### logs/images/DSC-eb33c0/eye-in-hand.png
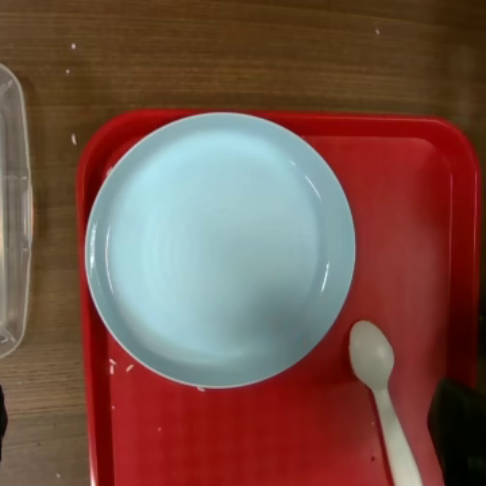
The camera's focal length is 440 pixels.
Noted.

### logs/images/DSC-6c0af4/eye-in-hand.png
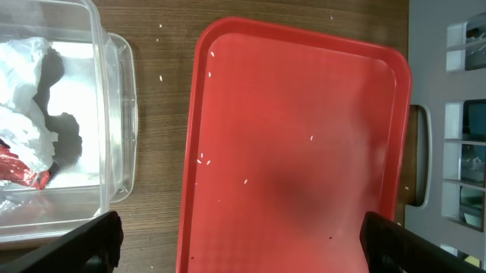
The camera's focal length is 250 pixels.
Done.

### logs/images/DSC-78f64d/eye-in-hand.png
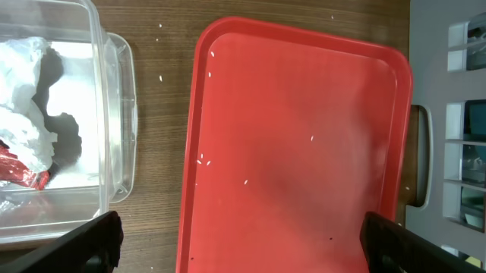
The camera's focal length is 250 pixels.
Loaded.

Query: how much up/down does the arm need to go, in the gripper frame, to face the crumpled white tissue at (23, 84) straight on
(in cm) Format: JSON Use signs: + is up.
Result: {"up_cm": 1.5}
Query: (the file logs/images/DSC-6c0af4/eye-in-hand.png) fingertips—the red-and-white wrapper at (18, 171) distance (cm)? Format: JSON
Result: {"estimate_cm": 27.6}
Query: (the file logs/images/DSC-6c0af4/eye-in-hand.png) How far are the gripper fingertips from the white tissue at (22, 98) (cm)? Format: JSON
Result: {"estimate_cm": 25.6}
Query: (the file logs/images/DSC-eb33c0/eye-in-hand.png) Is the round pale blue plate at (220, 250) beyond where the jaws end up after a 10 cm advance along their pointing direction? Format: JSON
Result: {"estimate": true}
